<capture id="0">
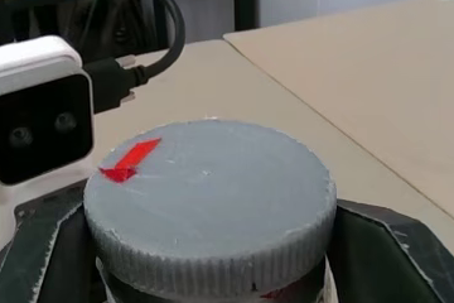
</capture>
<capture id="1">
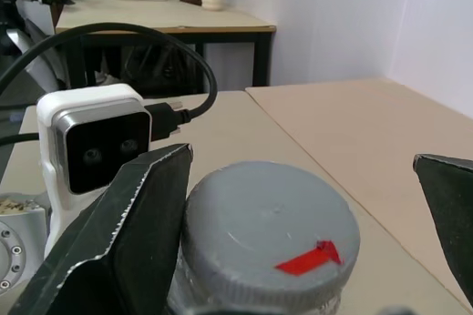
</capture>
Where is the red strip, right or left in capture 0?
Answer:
left
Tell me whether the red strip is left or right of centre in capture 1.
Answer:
right
